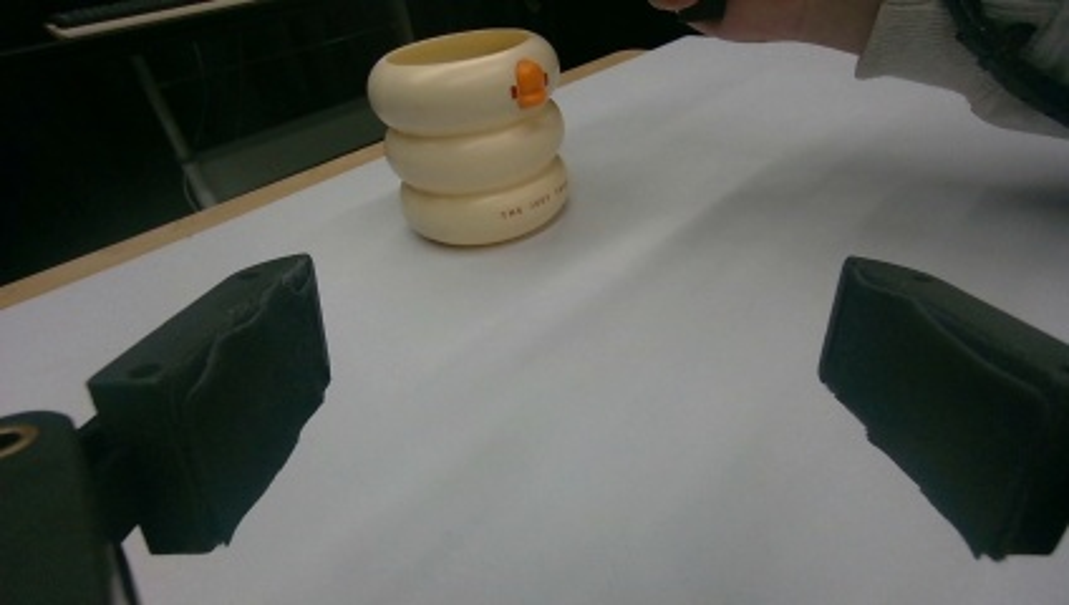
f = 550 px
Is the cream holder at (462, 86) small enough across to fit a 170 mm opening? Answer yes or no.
yes

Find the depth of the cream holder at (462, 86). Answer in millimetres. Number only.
256

